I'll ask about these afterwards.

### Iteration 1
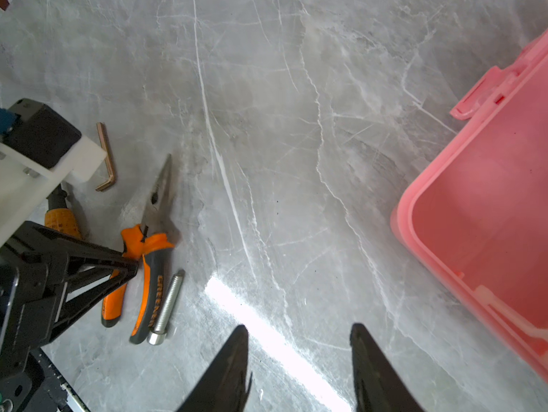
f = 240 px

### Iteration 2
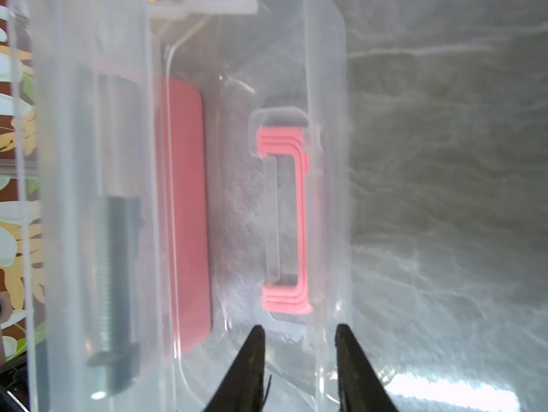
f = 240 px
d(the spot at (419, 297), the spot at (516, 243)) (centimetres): 4.9
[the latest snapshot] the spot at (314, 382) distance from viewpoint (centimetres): 17.6
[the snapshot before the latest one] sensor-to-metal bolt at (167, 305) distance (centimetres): 24.6
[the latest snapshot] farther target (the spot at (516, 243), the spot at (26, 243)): spot at (26, 243)
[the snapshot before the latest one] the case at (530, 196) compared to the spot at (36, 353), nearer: case at (530, 196)
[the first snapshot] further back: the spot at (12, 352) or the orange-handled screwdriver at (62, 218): orange-handled screwdriver at (62, 218)
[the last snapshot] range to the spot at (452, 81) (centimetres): 10.7
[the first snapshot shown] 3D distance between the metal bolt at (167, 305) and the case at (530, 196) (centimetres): 32.8
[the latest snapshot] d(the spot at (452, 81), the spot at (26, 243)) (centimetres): 94.1
